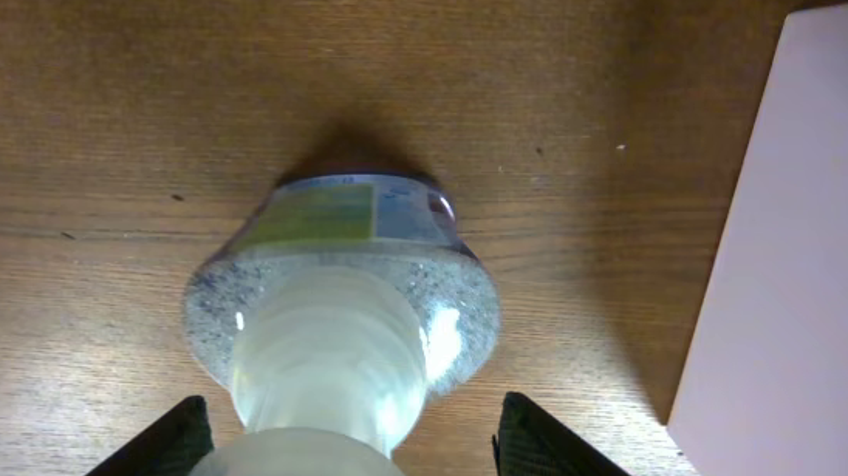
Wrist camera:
Q1. How far into the scene is the bottle at (344, 299), counting from the camera?
A1. 4.8in

Q2. Estimate how far the bottle at (344, 299) sits to the left or right of the gripper tips.
A2. left 0.1in

